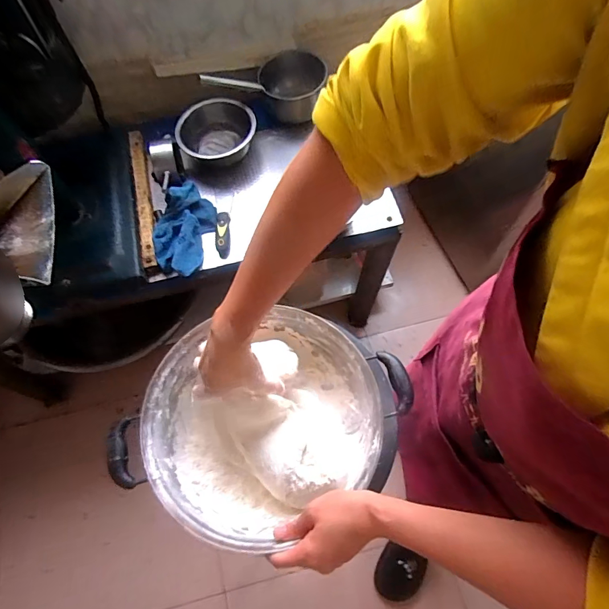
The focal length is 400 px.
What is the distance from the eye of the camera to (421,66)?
222 mm

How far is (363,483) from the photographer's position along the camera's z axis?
41.9cm

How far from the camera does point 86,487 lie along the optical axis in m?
1.121

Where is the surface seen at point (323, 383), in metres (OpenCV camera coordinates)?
(0.025, 0.109, 0.547)

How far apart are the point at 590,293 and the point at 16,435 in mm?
1476

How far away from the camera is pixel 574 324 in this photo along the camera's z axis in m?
0.192

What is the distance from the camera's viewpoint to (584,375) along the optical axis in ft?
0.632

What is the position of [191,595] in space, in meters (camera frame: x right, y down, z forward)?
(-0.311, 0.801, 1.057)

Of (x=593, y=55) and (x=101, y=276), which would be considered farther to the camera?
(x=101, y=276)

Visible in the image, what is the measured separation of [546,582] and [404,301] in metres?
1.137

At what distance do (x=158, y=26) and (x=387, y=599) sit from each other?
4.831 ft

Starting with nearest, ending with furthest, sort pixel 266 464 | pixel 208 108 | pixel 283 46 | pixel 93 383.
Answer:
pixel 266 464 < pixel 208 108 < pixel 283 46 < pixel 93 383

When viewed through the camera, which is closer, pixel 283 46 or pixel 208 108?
pixel 208 108

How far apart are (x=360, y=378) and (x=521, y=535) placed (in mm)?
224

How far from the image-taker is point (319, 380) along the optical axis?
1.796ft

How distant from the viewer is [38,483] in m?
1.135

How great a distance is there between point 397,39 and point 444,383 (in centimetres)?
37.0

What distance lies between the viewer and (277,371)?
495 millimetres

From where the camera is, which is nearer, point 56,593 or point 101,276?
point 101,276

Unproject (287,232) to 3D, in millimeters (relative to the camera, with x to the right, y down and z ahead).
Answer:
(-14, -57, 330)

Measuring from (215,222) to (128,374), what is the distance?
2.104 ft

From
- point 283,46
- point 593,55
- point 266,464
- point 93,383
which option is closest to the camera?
point 593,55

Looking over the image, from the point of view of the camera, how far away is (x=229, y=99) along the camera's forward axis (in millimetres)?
980
